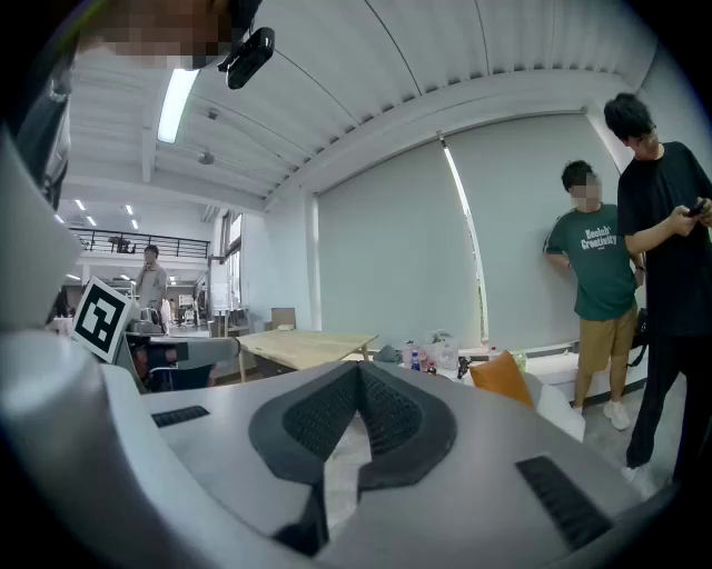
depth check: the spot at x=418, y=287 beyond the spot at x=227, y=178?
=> nope
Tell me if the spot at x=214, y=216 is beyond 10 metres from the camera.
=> nope
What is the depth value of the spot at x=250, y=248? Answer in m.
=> about 3.26 metres
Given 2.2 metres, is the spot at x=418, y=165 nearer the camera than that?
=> yep
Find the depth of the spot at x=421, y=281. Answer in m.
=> about 1.50 metres
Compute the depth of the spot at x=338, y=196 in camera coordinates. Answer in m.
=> about 2.08 metres
